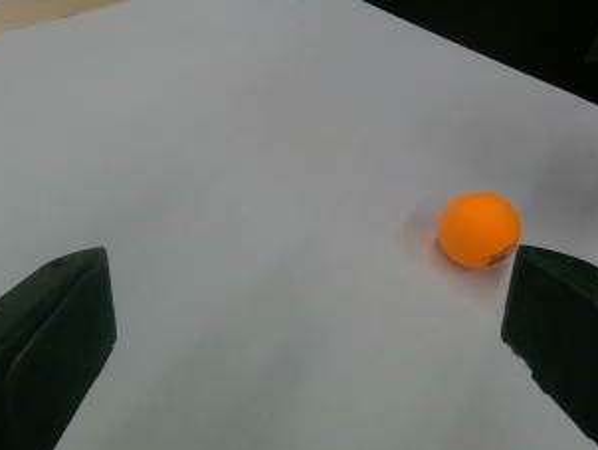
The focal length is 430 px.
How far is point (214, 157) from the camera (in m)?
0.268
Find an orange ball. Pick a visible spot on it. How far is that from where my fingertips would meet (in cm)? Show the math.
Where the fingertips would meet: at (302, 266), depth ≈ 11.4 cm
Orange ball: at (480, 226), depth ≈ 21.2 cm
Forward = object depth − fingertip depth = 21.2 − 11.4 = 9.8 cm
Right of the fingertips ≈ 9.7 cm
Down from the fingertips ≈ -1.3 cm
Total distance = √(forward² + right² + down²) = √(9.8² + 9.7² + (-1.3)²) = 13.8 cm
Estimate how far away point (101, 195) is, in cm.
23.6
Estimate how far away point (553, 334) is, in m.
0.069
